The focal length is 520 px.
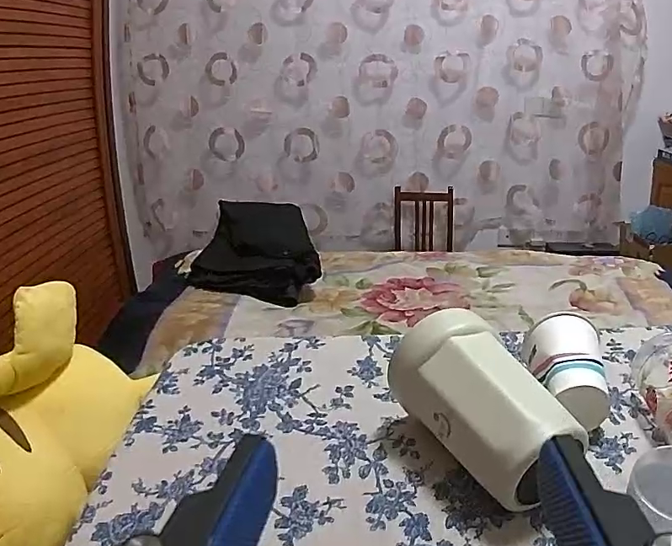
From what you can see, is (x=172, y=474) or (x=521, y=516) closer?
(x=521, y=516)

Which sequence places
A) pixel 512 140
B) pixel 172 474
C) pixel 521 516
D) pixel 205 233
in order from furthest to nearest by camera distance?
pixel 205 233 → pixel 512 140 → pixel 172 474 → pixel 521 516

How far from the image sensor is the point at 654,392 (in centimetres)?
33.2

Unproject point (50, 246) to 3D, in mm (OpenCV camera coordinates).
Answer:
(-603, -65, 971)

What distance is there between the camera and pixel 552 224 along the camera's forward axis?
7.039 ft

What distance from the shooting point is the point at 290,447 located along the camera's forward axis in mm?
366

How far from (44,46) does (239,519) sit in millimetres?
1137

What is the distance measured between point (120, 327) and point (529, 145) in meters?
1.76

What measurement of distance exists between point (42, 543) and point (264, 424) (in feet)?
1.15

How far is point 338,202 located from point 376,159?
24.3 cm

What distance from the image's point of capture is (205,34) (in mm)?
1971

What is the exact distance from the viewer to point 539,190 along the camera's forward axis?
6.923ft

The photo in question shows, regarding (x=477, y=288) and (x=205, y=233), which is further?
(x=205, y=233)

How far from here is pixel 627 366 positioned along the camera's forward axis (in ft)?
1.42

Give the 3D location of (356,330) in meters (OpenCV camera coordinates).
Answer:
(0.044, 0.125, 1.125)

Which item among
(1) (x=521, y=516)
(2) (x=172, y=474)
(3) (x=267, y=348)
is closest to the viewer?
(1) (x=521, y=516)

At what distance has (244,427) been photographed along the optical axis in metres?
0.39

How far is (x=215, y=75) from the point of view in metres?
2.03

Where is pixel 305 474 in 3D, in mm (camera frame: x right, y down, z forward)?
(-24, 138, 338)

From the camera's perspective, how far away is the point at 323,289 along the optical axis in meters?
1.35

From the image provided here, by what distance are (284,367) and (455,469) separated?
0.652 ft

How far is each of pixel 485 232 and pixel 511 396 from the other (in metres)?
2.02

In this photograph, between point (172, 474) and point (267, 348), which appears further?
point (267, 348)
